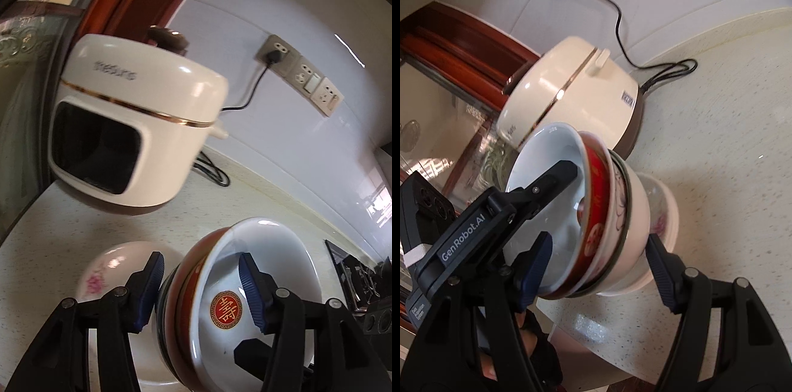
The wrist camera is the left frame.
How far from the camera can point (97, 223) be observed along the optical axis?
216 millimetres

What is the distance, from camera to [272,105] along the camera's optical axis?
0.40 metres

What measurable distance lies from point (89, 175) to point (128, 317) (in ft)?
0.51

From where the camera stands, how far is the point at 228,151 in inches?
19.04

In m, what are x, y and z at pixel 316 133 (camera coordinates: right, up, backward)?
(0.332, 0.180, -0.415)

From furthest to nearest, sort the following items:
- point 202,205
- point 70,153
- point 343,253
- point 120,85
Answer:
point 343,253 > point 202,205 > point 70,153 > point 120,85

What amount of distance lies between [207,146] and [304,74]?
0.33 m

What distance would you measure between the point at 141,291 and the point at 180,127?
144 mm

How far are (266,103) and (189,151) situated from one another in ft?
1.04

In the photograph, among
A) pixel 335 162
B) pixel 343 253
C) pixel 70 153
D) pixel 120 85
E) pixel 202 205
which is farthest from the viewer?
pixel 343 253

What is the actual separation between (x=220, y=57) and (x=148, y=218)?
1.259ft

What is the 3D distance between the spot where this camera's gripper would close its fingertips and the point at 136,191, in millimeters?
106

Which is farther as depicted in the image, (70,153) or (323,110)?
(323,110)

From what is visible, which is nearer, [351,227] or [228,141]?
[228,141]

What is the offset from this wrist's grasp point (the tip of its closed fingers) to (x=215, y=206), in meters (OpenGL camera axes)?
(0.034, 0.022, -0.241)

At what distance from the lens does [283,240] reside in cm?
12.0

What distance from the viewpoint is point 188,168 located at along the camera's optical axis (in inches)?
9.64

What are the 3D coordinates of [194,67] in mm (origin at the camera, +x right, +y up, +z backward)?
(-2, 114, -135)

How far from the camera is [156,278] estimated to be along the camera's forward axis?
88mm

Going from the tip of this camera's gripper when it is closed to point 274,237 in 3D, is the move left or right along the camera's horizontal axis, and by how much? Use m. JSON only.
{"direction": "right", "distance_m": 0.052}

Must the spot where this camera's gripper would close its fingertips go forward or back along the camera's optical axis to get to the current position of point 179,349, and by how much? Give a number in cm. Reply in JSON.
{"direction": "back", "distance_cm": 7.3}

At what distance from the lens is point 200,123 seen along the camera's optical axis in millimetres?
184

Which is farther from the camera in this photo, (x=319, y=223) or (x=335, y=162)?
(x=319, y=223)

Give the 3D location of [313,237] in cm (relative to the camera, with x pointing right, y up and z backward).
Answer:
(38.5, -13.0, -51.3)

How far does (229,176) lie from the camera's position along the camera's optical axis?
0.50m

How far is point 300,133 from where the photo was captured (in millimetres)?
425

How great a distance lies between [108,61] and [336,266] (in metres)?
0.72
